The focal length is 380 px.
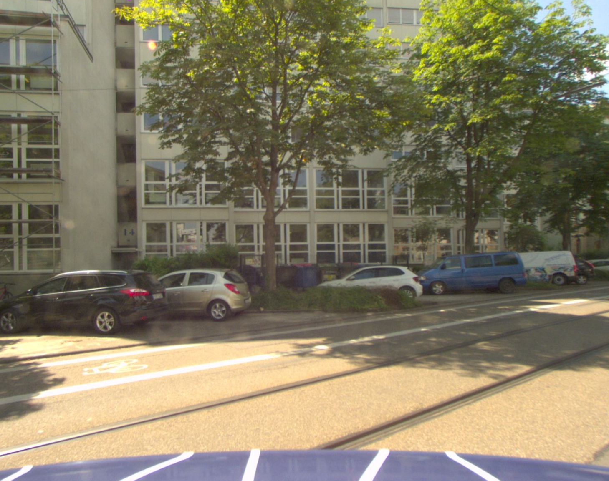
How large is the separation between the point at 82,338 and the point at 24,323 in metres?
1.40

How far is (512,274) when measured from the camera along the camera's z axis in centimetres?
1838

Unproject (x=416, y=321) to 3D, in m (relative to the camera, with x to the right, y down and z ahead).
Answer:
(3.02, 2.25, 10.96)

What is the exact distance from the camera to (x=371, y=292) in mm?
12936

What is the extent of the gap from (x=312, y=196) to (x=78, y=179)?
14.6m

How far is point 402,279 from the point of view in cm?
1460

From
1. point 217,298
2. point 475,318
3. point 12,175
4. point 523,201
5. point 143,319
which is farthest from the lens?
point 523,201

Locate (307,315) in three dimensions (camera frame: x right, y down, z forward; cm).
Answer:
(0, 233, 1176)

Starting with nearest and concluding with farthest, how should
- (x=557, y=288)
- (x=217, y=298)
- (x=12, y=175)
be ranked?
(x=217, y=298) < (x=12, y=175) < (x=557, y=288)

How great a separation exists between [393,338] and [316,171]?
19074mm

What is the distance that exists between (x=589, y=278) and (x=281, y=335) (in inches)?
921

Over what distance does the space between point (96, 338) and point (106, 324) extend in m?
0.51

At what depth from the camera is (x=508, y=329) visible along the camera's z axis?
374 inches

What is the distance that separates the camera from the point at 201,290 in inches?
399

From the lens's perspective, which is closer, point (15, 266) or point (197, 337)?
point (197, 337)

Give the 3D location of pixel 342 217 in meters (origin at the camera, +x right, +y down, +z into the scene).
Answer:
(2.40, -1.49, 26.47)

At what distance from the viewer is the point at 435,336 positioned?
870 cm

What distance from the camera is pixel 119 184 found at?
73.0 ft

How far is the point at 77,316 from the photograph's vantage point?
26.4ft

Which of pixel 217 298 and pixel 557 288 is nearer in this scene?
pixel 217 298

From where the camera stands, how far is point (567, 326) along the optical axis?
10.1 meters

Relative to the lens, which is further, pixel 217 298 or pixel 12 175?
pixel 12 175

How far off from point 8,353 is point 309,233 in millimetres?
20239
